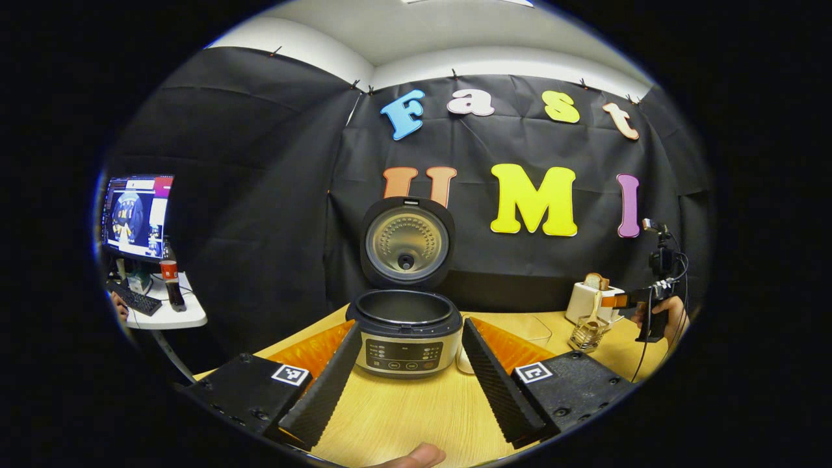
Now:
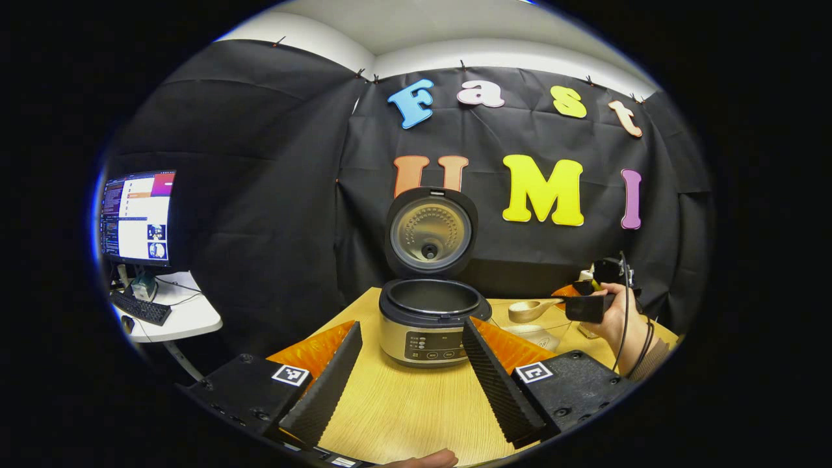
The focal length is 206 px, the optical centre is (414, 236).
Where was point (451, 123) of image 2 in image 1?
[440, 134]
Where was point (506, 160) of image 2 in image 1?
[494, 169]
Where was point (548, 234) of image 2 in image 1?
[539, 245]
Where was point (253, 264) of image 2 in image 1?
[244, 270]
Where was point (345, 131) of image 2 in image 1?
[338, 143]
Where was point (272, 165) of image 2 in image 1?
[266, 174]
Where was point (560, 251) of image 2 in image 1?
[552, 263]
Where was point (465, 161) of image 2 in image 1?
[453, 172]
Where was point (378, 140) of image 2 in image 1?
[369, 151]
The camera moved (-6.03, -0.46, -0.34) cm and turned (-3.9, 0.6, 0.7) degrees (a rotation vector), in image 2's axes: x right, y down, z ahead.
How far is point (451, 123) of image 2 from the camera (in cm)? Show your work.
In image 1: (440, 134)
Lens distortion: too large to triangulate
Estimated depth ≈ 78.0 cm
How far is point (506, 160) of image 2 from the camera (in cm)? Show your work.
In image 1: (494, 169)
Lens distortion: too large to triangulate
Estimated depth ≈ 69.2 cm
